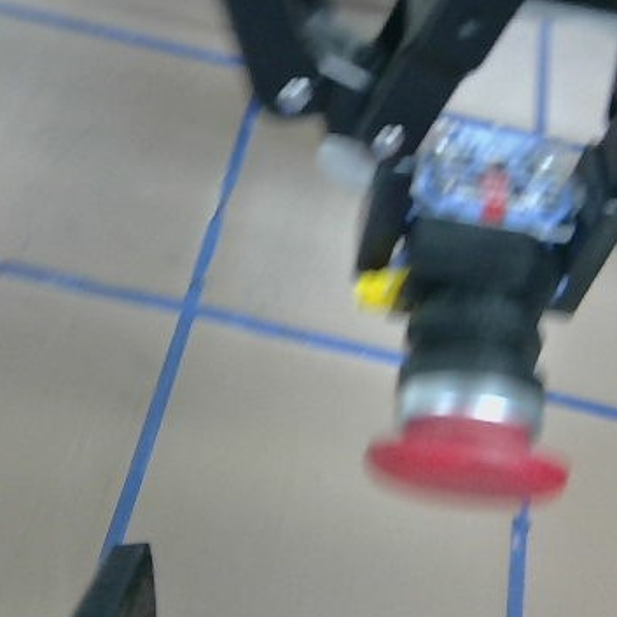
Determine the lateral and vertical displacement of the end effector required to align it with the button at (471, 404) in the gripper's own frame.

Right: 2.0 cm and up: 2.3 cm

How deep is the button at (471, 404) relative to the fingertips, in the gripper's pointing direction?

~2.8 cm

